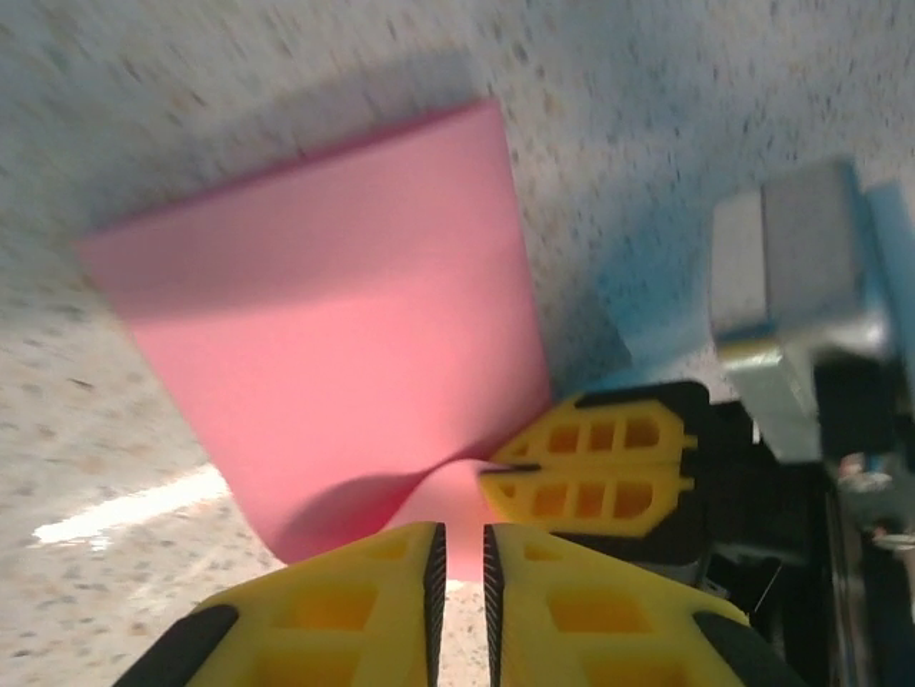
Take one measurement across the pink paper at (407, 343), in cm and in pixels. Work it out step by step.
Real size ≈ 9.7 cm
Edges: (189, 420), (532, 300)
Apparent size = √((532 − 189)² + (420 − 300)²) = 363 px
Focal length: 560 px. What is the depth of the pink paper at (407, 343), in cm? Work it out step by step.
Depth = focal length × real size / apparent size = 560 × 9.7 / 363 = 15.0 cm
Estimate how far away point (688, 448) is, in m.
0.139
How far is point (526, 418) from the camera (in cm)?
17.9
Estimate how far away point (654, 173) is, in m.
0.178
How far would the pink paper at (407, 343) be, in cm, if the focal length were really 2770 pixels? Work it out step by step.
Depth = focal length × real size / apparent size = 2770 × 9.7 / 363 = 74.0 cm
